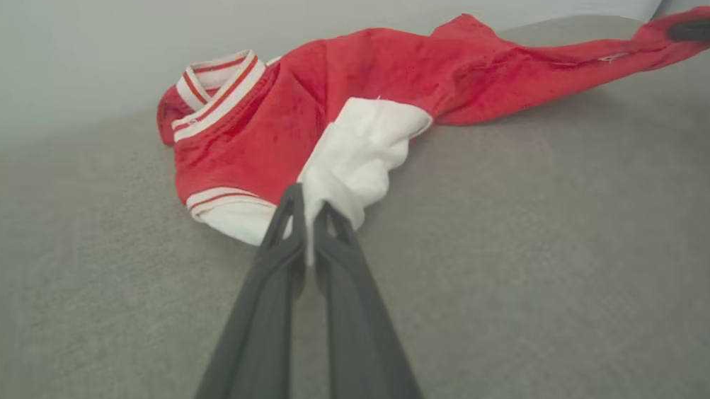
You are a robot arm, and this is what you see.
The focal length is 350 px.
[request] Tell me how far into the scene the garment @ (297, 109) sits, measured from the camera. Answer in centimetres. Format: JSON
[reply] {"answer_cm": 24.1}
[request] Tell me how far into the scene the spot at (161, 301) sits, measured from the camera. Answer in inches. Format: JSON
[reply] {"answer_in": 7.0}
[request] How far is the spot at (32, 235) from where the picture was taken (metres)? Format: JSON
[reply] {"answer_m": 0.198}
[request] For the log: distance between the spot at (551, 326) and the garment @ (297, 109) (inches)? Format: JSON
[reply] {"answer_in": 7.8}
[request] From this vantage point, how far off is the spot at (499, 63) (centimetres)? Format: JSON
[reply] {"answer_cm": 29.3}
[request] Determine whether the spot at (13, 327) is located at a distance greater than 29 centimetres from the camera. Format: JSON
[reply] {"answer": false}
